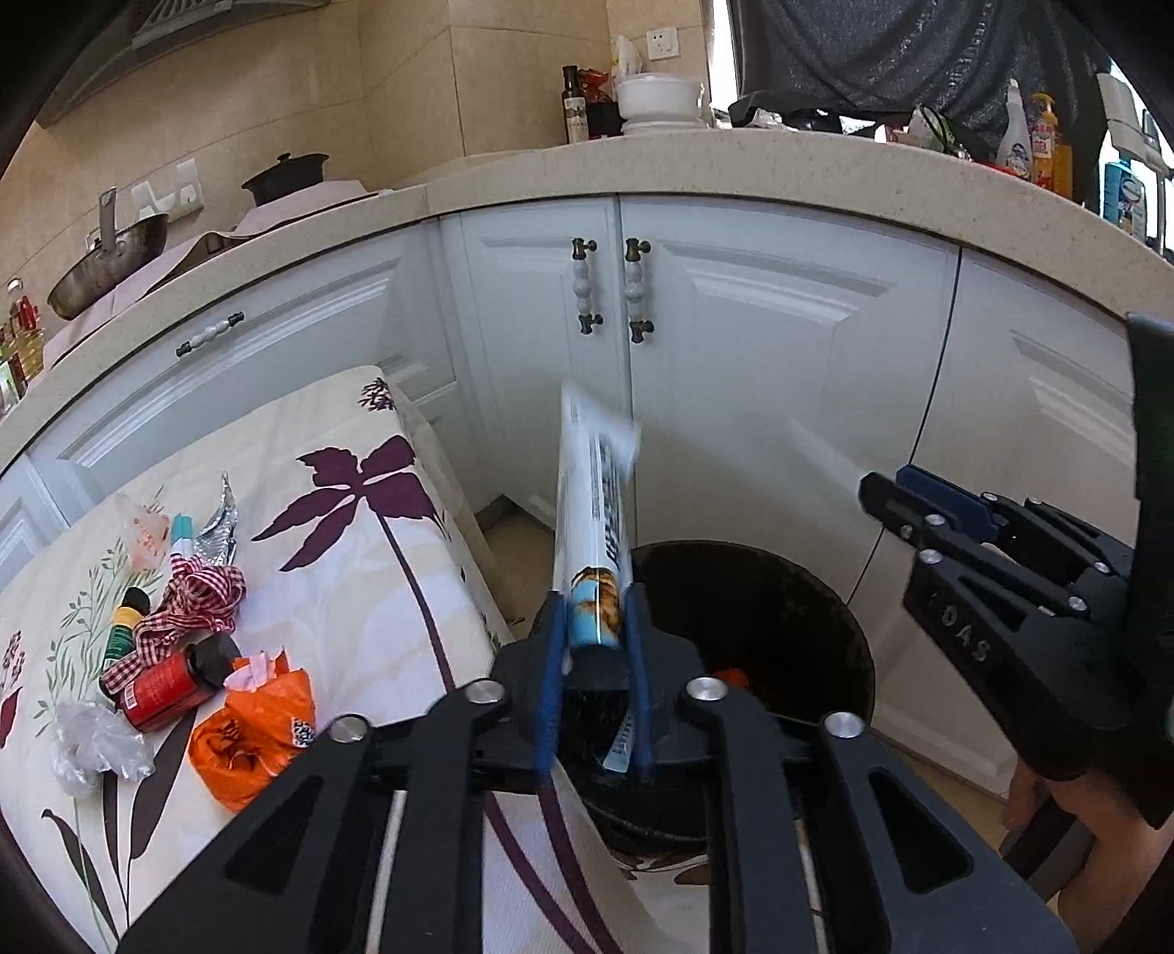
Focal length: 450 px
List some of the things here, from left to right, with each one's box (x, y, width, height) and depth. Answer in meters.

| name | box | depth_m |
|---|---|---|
| black pot | [241, 153, 88, 53] | 0.561 |
| black trash bin | [566, 541, 309, 312] | 0.402 |

